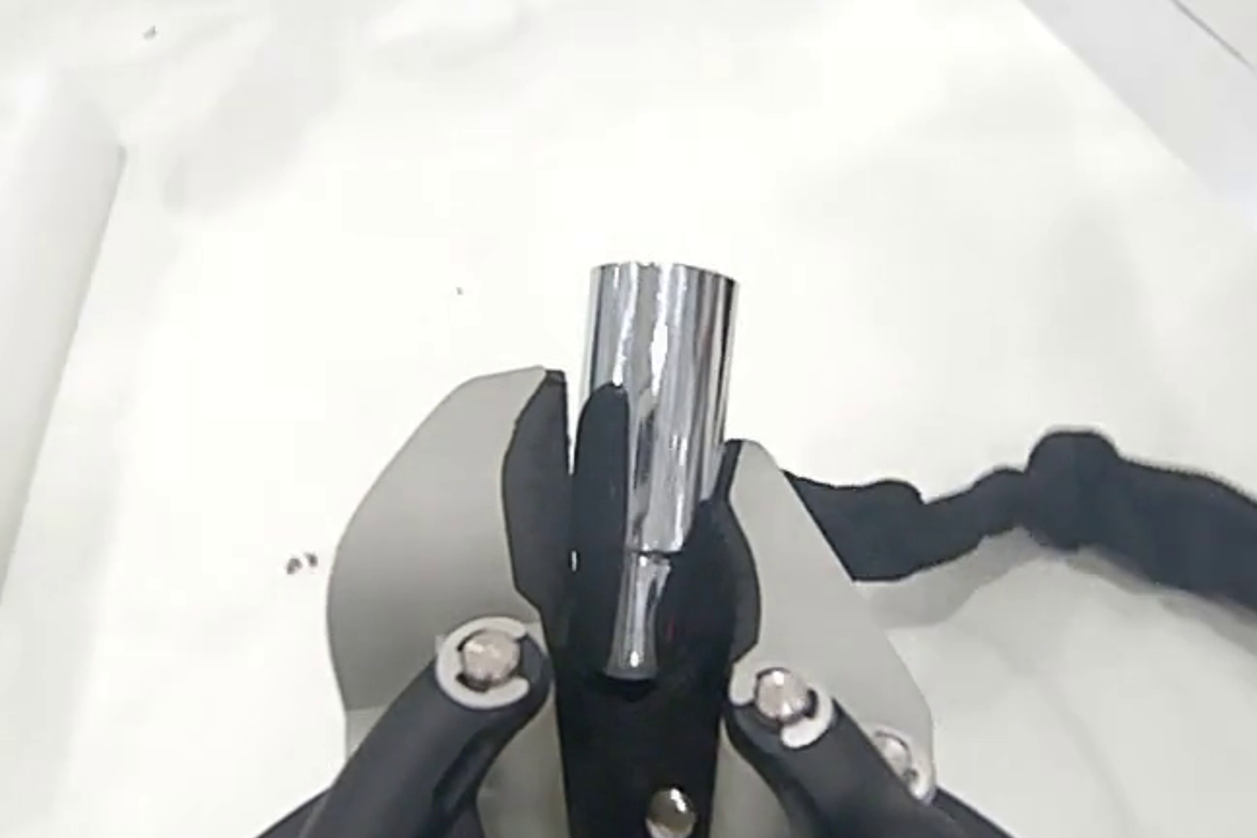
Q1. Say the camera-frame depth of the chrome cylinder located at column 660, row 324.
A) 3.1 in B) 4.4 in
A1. B) 4.4 in

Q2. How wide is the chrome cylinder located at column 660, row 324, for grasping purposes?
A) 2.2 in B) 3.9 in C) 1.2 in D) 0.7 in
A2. D) 0.7 in

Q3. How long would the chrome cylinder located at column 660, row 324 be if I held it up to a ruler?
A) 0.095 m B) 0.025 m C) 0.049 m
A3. C) 0.049 m

